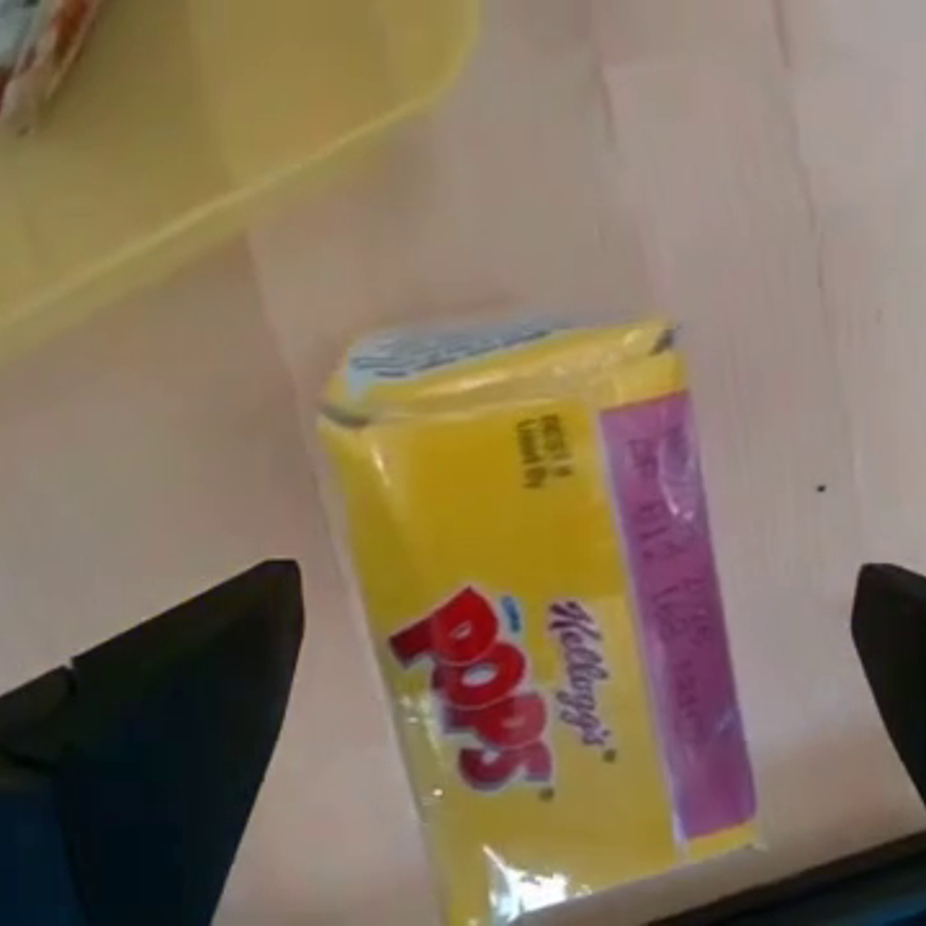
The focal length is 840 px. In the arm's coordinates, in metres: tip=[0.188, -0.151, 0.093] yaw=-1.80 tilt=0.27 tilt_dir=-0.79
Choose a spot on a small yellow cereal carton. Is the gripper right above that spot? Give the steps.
Small yellow cereal carton: pixel (508, 428)
Going straight down, the gripper lands at: (590, 602)
Gap right in the picture ≈ -0.013 m
Gap up in the picture ≈ 0.025 m
Picture right, in the arm's axes = (cos(yaw), sin(yaw)) = (cos(-1.80), sin(-1.80)) = (-0.227, -0.974)
Picture up, in the arm's axes = (-sin(yaw), cos(yaw)) = (0.974, -0.227)
Move = gap right × picture right + gap up × picture up = -0.013 × (-0.227, -0.974) + 0.025 × (0.974, -0.227) = (0.027, 0.007) m
Target = tip + move = (0.188, -0.151) + (0.027, 0.007) = (0.215, -0.144) m
Length of the move = √(0.027² + 0.007²) = 0.028 m
Lined up (within 0.02 m)? 0.028 ≥ 0.02, so no
